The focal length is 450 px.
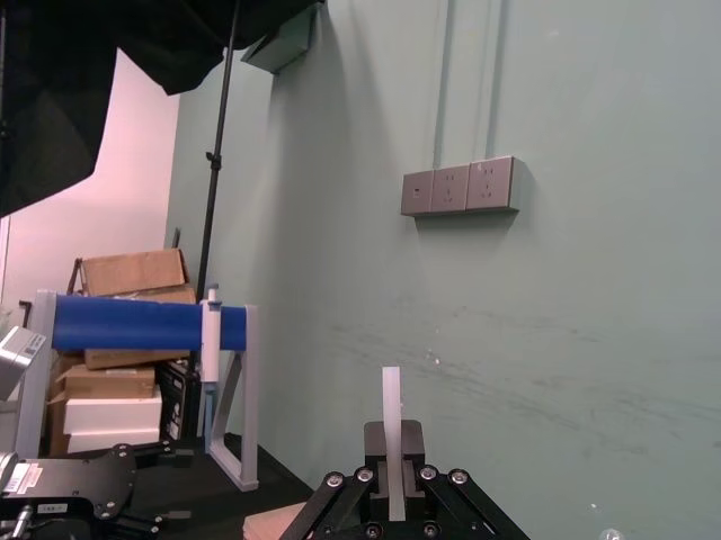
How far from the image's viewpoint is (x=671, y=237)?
0.578 meters

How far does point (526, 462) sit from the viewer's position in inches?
27.97

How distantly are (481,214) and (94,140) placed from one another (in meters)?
1.030

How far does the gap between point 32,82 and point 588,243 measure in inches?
52.33

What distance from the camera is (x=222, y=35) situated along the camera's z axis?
1223mm

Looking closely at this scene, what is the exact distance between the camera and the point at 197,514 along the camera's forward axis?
587 mm

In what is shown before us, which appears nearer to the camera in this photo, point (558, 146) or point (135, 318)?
point (135, 318)

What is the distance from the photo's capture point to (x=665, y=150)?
0.591 m

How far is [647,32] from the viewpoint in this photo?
620 mm

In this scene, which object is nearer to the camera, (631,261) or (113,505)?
(113,505)

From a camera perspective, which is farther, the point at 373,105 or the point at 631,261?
the point at 373,105

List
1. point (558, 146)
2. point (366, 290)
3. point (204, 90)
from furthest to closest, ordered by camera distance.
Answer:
1. point (204, 90)
2. point (366, 290)
3. point (558, 146)

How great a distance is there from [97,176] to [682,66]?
8.365ft

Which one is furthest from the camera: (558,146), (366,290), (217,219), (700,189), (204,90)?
(204,90)

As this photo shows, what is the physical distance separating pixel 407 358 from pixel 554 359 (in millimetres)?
328

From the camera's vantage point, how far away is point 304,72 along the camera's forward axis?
1388 millimetres

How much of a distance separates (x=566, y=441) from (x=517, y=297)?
234 mm

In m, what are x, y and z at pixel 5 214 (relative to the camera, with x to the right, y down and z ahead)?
(-0.860, -0.151, 1.050)

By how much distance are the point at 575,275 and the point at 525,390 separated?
0.669 ft

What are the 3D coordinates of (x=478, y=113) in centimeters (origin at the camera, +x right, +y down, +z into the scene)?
(21.5, -31.2, 83.9)

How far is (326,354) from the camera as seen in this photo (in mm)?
1175

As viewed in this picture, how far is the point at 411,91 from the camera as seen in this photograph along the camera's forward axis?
3.254 ft

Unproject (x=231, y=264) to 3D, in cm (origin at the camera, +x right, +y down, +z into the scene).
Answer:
(-51.9, -4.8, 172.3)
